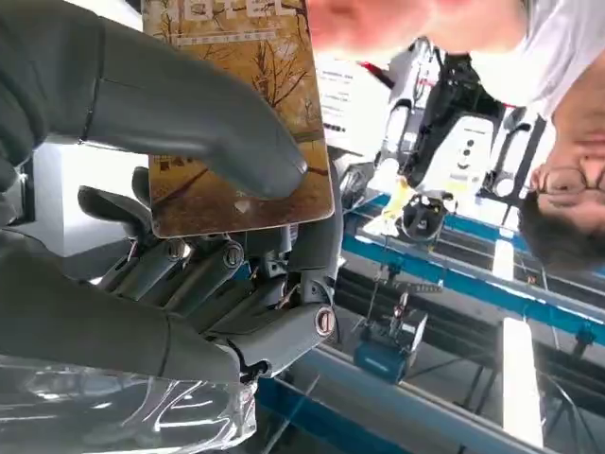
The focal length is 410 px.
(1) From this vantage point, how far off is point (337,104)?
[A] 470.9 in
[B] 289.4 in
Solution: B
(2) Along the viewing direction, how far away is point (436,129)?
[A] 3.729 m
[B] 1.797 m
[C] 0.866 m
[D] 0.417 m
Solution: B
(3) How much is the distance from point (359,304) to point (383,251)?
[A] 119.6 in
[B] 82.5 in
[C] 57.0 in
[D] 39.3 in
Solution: D
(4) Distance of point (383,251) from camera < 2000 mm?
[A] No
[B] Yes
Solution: A
